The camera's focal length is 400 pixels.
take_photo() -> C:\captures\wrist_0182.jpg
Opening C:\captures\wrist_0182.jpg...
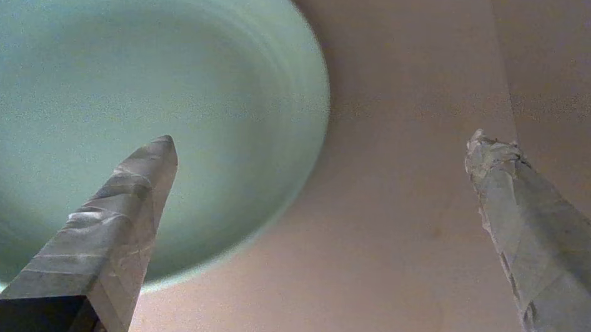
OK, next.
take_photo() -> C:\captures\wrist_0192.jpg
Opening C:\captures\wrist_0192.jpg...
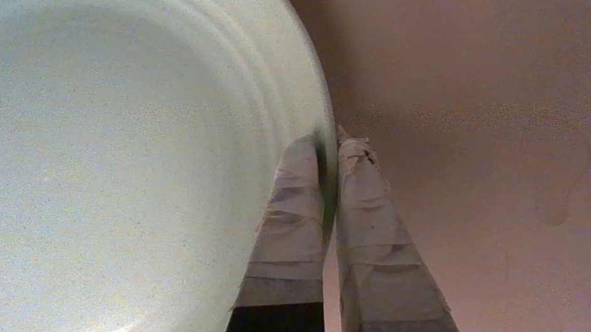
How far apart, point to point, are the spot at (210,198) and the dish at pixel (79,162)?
5.6 centimetres.
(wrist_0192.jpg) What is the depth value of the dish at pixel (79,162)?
16.3 centimetres.
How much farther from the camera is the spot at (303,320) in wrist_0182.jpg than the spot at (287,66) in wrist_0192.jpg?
3.0 centimetres.
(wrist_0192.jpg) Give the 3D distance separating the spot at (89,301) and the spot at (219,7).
12.9 centimetres.
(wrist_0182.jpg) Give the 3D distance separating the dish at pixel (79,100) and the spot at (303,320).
15.9 centimetres.
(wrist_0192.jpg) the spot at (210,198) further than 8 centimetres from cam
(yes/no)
Yes.
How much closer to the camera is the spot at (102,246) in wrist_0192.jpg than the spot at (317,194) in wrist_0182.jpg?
4.0 centimetres.
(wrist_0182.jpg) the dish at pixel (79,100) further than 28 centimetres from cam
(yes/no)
No.
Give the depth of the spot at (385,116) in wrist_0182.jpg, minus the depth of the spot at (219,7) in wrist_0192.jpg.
7.6 centimetres.
